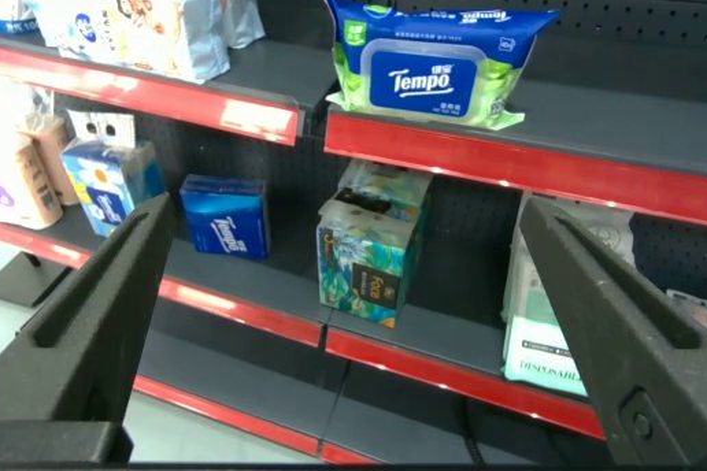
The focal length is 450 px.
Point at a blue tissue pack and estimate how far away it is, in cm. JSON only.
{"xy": [225, 201], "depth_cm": 77.4}
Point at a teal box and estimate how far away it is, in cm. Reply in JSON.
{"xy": [115, 174], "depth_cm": 77.8}
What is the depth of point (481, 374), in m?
0.66
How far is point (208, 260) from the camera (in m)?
0.87
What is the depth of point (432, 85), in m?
0.41
